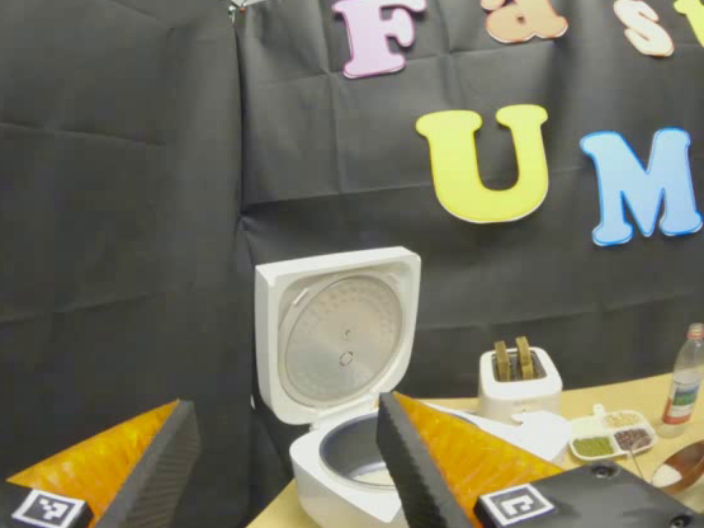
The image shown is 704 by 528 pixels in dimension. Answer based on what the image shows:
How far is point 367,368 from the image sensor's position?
598 mm

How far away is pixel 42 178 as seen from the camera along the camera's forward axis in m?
0.598

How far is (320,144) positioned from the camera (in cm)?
108.7

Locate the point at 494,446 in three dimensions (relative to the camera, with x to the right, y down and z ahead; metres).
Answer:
(0.048, 0.066, 0.113)

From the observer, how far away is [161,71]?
0.890m

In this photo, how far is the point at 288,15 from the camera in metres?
1.126

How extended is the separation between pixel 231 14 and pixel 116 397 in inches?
57.87

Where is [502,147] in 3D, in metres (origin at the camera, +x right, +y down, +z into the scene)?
(0.393, -0.318, 0.940)

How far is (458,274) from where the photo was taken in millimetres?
995

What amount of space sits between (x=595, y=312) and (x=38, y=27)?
4.973 ft

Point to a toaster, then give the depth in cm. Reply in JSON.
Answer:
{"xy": [520, 392], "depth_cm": 57.4}

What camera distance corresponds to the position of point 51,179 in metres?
0.616

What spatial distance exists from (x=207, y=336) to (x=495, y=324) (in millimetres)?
741

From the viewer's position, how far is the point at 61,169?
638mm

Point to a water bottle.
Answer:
(684, 380)

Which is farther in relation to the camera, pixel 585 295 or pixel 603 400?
pixel 585 295

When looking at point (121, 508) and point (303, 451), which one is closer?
point (121, 508)

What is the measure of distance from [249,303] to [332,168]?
510 mm

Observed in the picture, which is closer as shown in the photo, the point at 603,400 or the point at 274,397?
the point at 274,397
